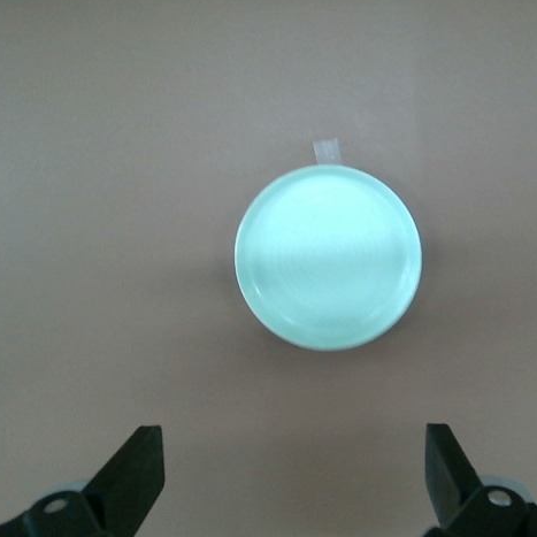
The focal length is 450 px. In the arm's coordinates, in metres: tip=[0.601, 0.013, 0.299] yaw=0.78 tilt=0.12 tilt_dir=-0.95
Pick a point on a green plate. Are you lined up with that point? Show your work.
Green plate: pixel (327, 248)
Where the gripper would land: (317, 269)
Gap right in the picture: about 0.010 m
Gap up in the picture: about 0.021 m
Picture right, in the arm's axes = (cos(yaw), sin(yaw)) = (cos(0.78), sin(0.78)) = (0.711, 0.703)
Picture up, in the arm's axes = (-sin(yaw), cos(yaw)) = (-0.703, 0.711)
Move = gap right * picture right + gap up * picture up = 0.010 * (0.711, 0.703) + 0.021 * (-0.703, 0.711) = (-0.008, 0.022) m
New position = tip + move = (0.601, 0.013) + (-0.008, 0.022) = (0.593, 0.035) m
Length of the move = sqrt((-0.008)^2 + 0.022^2) = 0.023 m
Lined up (within 0.02 m)? 0.023 >= 0.02, so no
